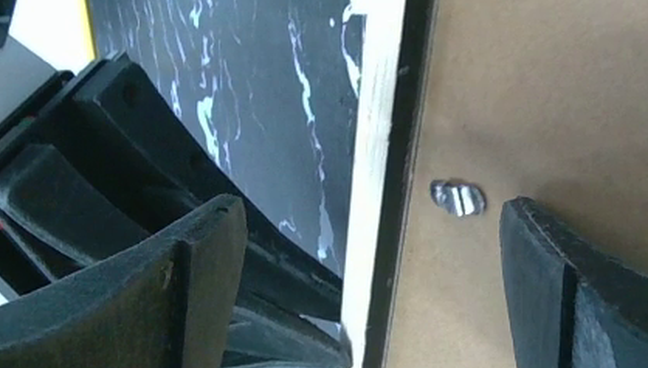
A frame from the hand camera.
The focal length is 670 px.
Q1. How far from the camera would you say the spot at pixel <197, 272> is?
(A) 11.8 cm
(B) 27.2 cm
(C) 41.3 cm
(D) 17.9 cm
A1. (A)

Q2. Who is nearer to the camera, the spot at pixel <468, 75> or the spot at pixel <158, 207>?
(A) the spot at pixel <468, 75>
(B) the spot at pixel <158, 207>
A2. (A)

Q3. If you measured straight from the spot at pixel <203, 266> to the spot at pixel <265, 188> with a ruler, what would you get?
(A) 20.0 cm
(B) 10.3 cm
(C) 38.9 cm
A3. (A)

